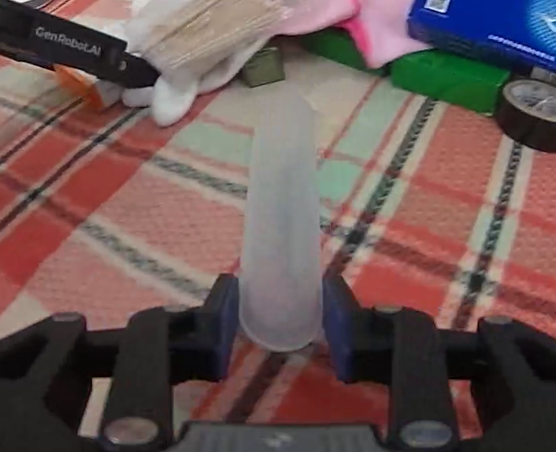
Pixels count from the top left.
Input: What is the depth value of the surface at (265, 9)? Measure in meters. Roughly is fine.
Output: 0.25 m.
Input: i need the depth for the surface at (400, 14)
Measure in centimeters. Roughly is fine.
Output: 26 cm.
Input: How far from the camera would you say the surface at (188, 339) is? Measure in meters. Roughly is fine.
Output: 0.10 m.
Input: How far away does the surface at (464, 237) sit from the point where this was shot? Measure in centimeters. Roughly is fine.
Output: 19 cm.
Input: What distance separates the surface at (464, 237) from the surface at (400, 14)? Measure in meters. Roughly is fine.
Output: 0.14 m.
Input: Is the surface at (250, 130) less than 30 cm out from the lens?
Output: Yep.
